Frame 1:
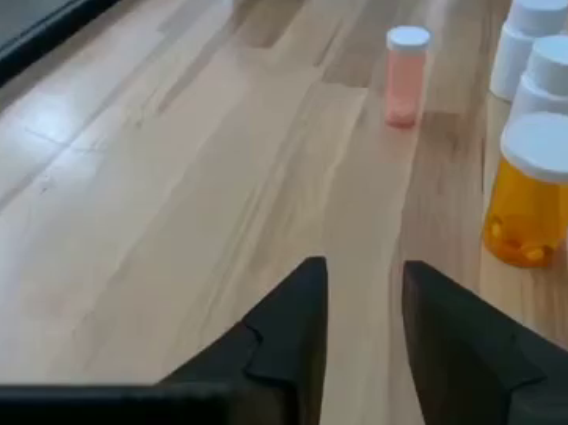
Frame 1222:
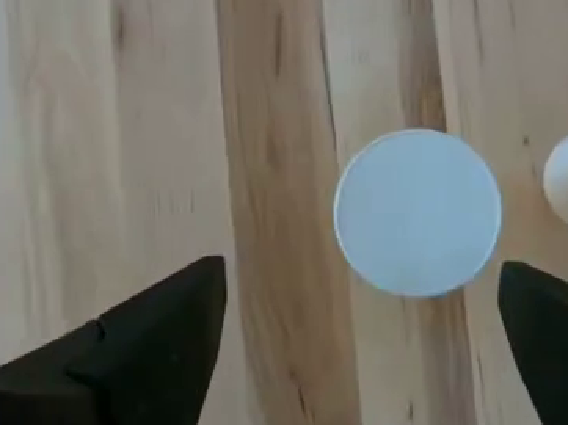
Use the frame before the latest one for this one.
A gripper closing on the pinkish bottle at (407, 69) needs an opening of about 2.3 centimetres.
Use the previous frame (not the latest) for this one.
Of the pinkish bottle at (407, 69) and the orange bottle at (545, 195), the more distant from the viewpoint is the pinkish bottle.
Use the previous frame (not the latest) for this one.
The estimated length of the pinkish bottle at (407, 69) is 6.5 centimetres.
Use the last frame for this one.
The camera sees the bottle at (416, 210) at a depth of 13.4 centimetres.
